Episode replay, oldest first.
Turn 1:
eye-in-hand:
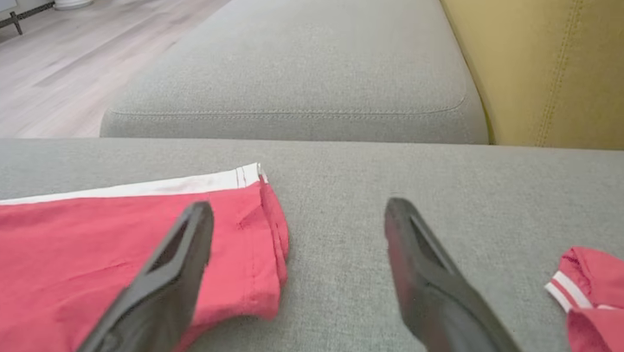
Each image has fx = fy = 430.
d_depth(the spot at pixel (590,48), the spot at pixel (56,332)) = 23.4 centimeters
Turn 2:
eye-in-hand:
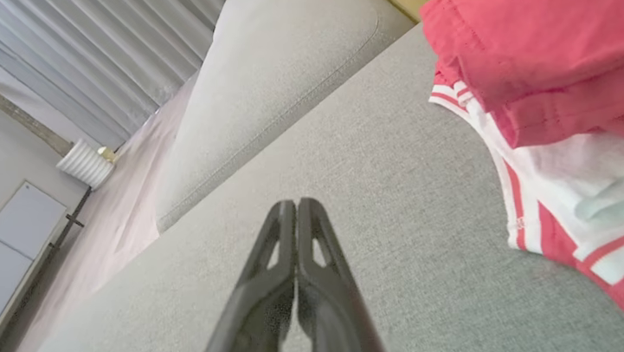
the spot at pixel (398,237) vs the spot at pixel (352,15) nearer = the spot at pixel (398,237)
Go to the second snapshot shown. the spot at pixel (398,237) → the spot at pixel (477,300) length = 5.9 centimeters
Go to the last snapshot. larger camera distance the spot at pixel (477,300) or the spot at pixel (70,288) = the spot at pixel (70,288)
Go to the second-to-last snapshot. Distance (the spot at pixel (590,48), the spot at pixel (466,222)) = 26.6 centimeters
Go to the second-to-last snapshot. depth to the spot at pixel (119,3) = 311.9 centimeters
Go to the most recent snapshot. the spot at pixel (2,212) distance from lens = 245.7 centimeters
